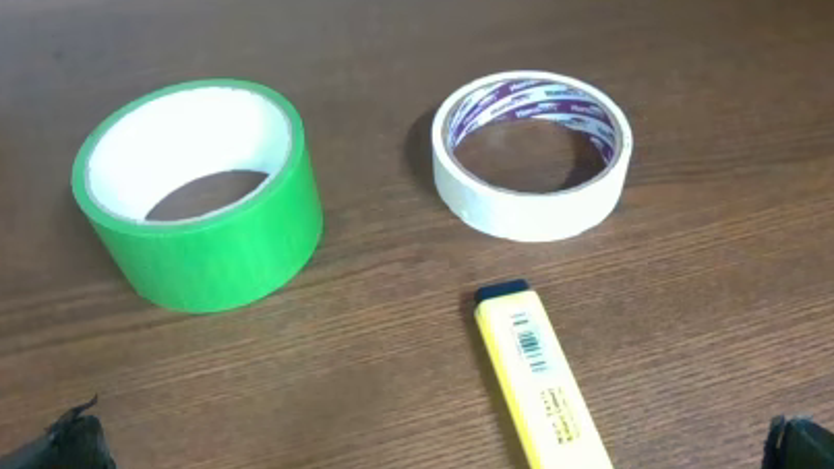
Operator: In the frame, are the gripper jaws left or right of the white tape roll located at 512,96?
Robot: left
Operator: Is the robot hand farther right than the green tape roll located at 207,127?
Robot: Yes.
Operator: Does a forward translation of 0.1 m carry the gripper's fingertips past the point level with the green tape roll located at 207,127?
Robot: No.
